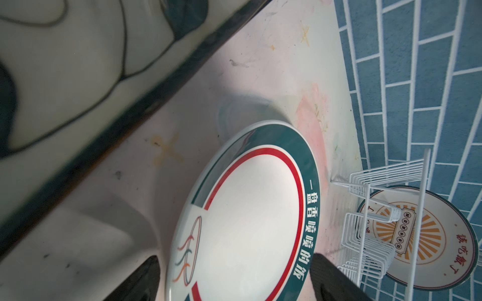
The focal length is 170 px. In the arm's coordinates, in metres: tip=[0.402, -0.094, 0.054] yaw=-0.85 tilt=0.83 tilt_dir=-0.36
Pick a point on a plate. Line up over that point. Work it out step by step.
Plate: pixel (245, 239)
Going straight down, the gripper lands at: (200, 239)
Offset right in the picture ≈ 0.047 m
Offset up in the picture ≈ -0.019 m
Picture right, in the arm's axes = (cos(yaw), sin(yaw)) = (cos(-0.85), sin(-0.85)) = (0.660, -0.751)
Picture up, in the arm's axes = (-sin(yaw), cos(yaw)) = (0.751, 0.660)
Move = offset right * picture right + offset up * picture up = 0.047 * (0.660, -0.751) + (-0.019) * (0.751, 0.660) = (0.017, -0.048) m
Goal = tip + move = (0.402, -0.094) + (0.017, -0.048) = (0.419, -0.142) m
Length of the move = sqrt(0.017^2 + (-0.048)^2) = 0.051 m
Lined up to begin with (within 0.02 m)? 0.051 >= 0.02, so no
